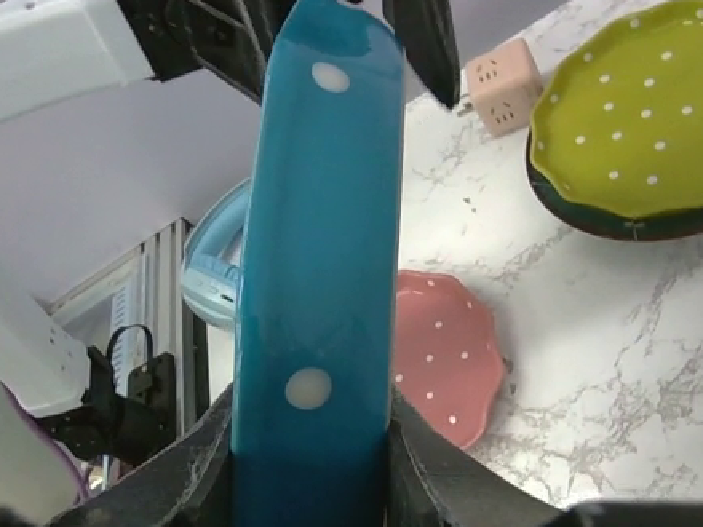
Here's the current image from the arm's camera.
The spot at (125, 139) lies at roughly 751 millimetres from the camera.
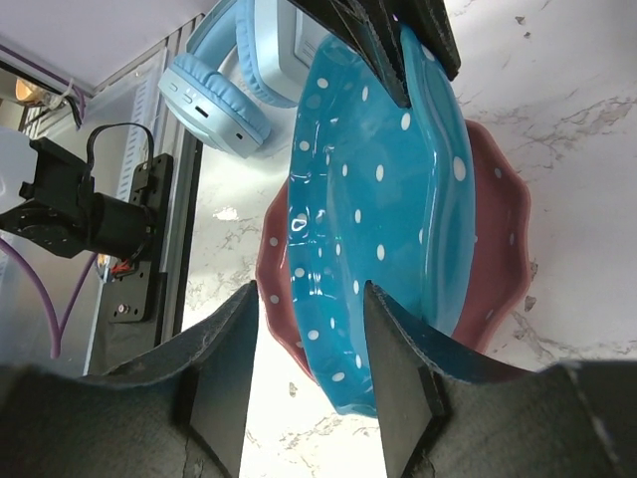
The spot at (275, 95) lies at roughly 309 millimetres from the camera.
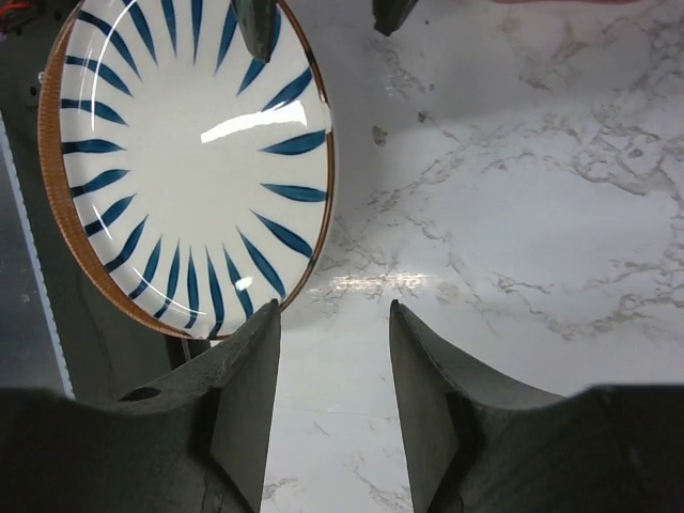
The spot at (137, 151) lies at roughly 248 millimetres from the camera.
